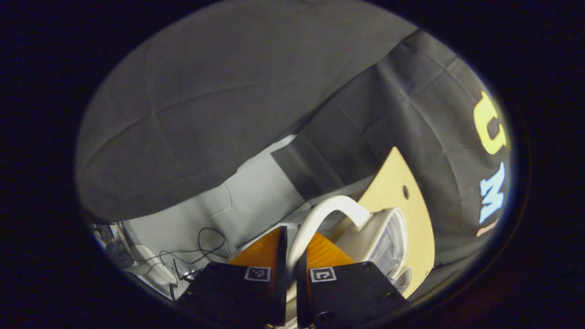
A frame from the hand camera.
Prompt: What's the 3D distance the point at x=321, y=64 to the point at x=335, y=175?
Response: ~91.7 cm.

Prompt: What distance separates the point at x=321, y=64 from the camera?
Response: ~44.3 cm.

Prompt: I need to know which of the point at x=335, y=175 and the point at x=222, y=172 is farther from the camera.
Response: The point at x=335, y=175.

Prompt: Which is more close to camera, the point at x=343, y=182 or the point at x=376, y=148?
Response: The point at x=376, y=148.

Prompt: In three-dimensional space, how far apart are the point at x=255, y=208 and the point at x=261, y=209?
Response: ~5.2 cm.

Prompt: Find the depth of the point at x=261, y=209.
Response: ~105.9 cm.

